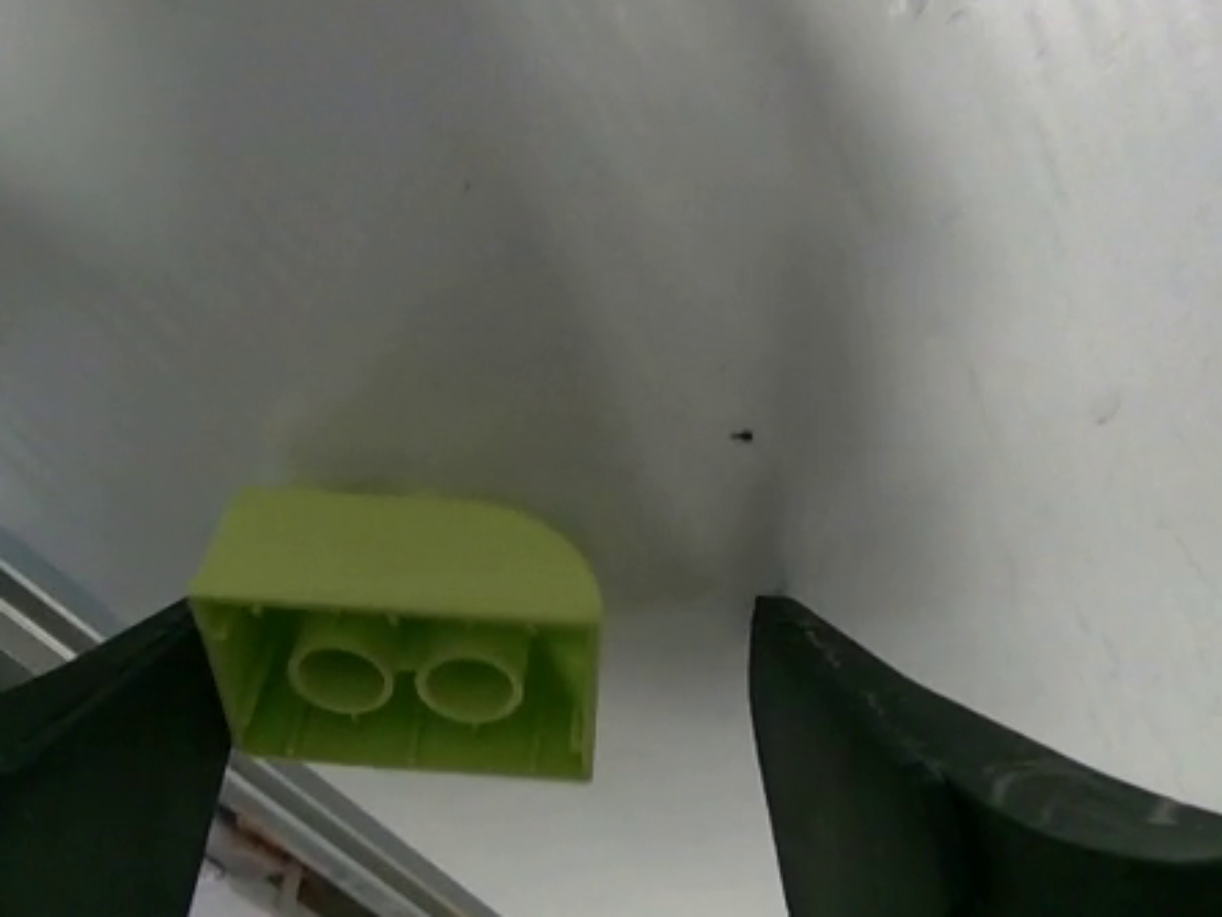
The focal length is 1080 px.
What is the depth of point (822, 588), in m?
0.144
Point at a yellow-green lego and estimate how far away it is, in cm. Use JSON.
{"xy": [380, 630], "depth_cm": 13.1}
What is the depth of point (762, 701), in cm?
14.1
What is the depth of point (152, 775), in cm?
11.8
